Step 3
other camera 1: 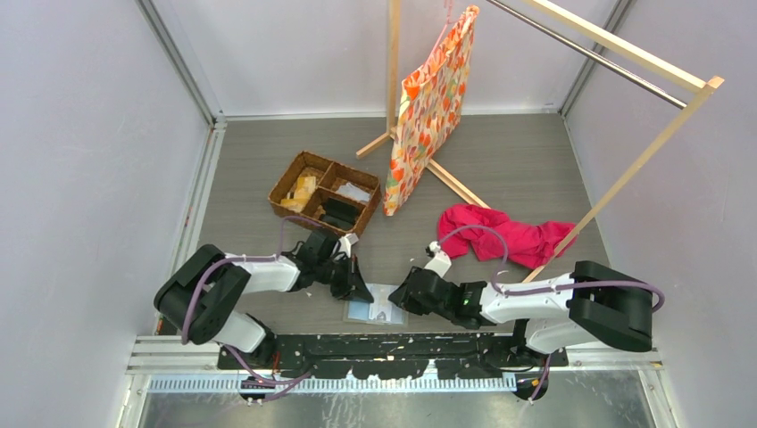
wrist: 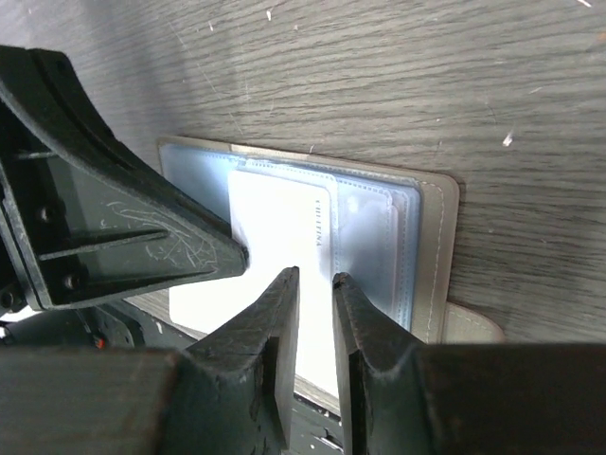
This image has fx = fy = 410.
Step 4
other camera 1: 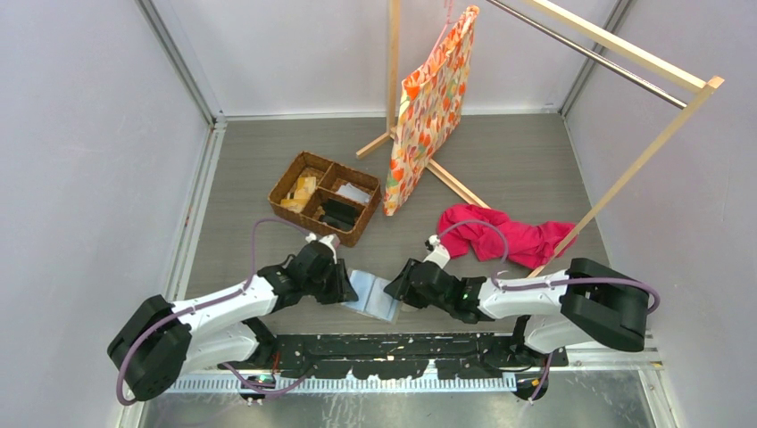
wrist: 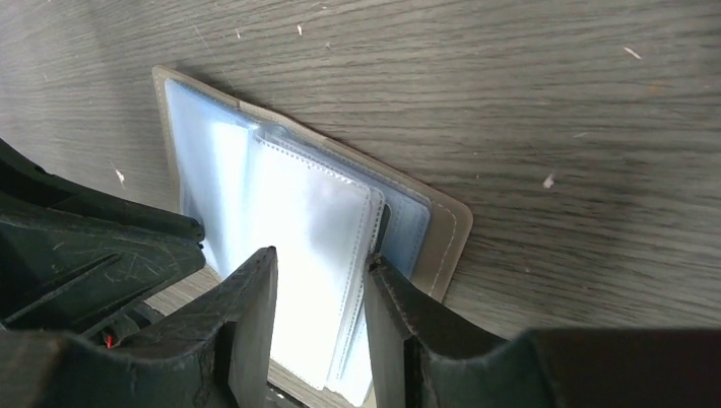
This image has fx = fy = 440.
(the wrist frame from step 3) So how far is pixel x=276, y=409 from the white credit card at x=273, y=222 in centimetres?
Around 9.6 centimetres, point to point.
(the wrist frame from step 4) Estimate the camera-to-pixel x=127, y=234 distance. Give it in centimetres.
I'd say 18.0 centimetres.
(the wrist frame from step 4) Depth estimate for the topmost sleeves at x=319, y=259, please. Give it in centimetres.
17.0 centimetres from the camera.
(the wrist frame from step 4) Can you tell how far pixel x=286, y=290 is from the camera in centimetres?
It's roughly 18.8 centimetres from the lens.
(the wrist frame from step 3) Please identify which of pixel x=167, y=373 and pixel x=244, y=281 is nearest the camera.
Pixel x=167, y=373, I think.
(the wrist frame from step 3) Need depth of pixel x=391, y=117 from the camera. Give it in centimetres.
I'd estimate 12.6 centimetres.
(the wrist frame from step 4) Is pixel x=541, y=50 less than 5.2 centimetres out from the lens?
No
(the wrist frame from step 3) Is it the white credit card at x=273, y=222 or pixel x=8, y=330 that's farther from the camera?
I think pixel x=8, y=330.
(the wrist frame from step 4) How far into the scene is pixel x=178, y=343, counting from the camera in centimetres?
Around 7.0 centimetres.
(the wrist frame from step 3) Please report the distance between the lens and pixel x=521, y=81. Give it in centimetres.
That's 9.8 centimetres.
